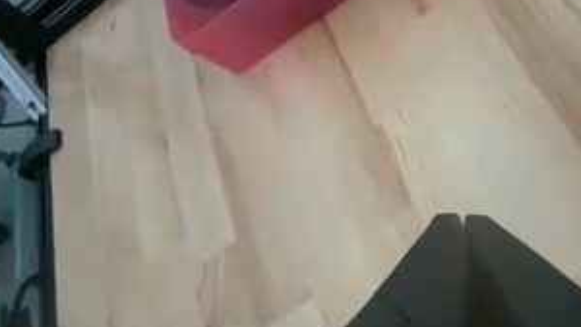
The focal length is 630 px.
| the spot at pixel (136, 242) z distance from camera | 22.6 inches |
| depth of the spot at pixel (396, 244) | 16.3 inches |
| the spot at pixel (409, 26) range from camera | 19.1 inches |
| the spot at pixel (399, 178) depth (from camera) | 17.0 inches |
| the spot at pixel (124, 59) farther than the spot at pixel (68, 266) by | 3.8 inches |
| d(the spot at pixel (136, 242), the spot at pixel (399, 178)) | 10.1 inches |
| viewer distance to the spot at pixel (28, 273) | 25.4 inches |
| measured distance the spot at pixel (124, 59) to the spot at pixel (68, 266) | 9.0 inches |
